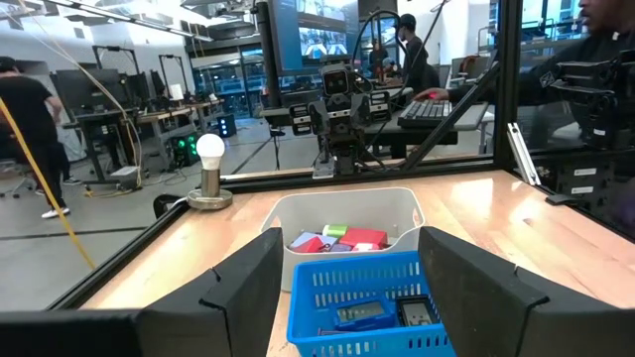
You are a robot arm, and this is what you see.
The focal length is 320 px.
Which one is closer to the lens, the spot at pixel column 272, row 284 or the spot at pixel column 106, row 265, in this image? spot at pixel column 272, row 284
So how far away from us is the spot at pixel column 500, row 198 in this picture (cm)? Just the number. 57.9
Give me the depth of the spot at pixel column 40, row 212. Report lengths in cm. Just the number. 349.3
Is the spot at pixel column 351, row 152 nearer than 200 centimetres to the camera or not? Yes.
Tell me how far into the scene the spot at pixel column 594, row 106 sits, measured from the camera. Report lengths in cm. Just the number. 70.9
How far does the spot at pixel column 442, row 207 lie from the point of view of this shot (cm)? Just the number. 57.3
